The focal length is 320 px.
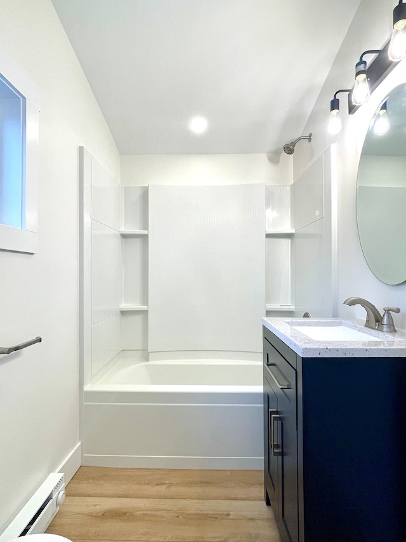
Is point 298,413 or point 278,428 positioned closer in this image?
point 298,413

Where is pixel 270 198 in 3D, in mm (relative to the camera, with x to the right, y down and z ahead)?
(621, -665, 2939)

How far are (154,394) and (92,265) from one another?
3.15ft

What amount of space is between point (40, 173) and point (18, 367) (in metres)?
0.91

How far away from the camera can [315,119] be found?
7.77ft

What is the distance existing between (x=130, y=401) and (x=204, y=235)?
59.9 inches

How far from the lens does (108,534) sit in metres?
1.47

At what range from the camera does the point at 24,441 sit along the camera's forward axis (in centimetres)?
141

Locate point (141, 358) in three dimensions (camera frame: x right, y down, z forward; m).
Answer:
(-0.57, 0.81, 2.97)

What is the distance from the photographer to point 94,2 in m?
1.73

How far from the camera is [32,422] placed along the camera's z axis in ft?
4.82

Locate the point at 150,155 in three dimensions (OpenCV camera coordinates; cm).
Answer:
(-49, -107, 297)

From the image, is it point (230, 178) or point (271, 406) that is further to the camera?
point (230, 178)

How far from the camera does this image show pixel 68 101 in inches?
74.5

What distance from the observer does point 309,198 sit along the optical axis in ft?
7.86

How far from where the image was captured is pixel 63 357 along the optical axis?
5.91 feet

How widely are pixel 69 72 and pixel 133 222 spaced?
1319 mm

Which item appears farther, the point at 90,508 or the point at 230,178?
the point at 230,178

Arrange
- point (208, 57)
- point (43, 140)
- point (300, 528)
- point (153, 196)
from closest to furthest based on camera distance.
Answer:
point (300, 528) → point (43, 140) → point (208, 57) → point (153, 196)

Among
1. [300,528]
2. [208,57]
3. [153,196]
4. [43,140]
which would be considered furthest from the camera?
[153,196]

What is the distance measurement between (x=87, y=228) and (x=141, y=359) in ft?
4.60

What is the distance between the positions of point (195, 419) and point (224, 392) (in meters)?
0.24

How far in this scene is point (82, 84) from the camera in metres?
2.09
